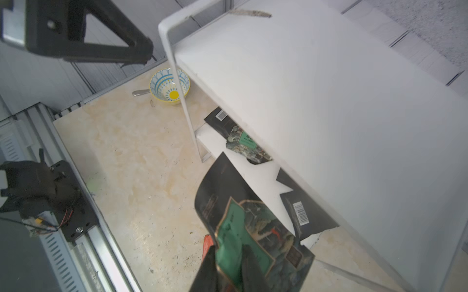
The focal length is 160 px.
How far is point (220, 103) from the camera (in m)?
0.154
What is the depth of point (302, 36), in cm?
18.1
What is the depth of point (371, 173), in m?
0.138
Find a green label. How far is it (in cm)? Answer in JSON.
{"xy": [244, 142], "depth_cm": 32.1}
